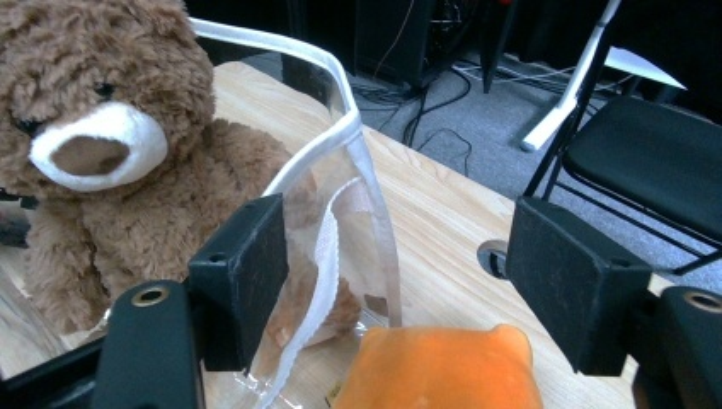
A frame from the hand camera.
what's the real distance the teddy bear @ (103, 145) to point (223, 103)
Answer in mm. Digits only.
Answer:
395
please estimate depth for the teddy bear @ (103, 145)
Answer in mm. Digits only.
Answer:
187
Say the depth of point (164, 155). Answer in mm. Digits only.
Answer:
218
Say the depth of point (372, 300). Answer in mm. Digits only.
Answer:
287
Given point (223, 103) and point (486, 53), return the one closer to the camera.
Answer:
point (223, 103)
